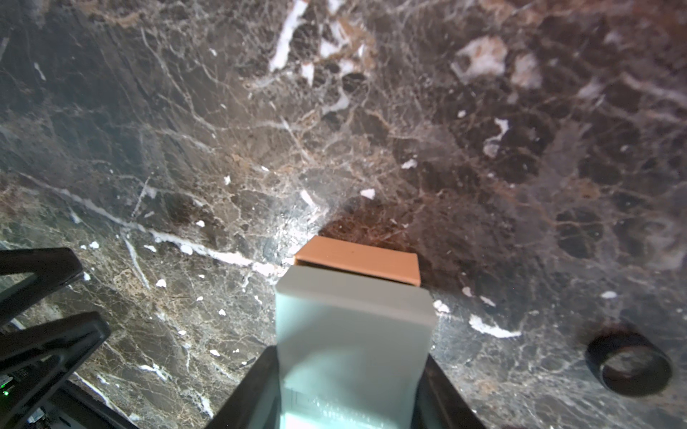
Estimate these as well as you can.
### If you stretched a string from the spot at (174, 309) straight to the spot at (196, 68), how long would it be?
0.14 m

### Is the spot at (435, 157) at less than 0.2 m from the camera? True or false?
true

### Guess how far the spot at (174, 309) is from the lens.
0.16 m

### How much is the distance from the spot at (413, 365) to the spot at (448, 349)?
0.06 m

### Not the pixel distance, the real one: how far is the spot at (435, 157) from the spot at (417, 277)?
0.04 m

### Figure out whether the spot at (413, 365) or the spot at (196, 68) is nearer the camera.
the spot at (413, 365)

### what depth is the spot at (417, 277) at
0.09 m

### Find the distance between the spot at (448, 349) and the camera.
0.12 m

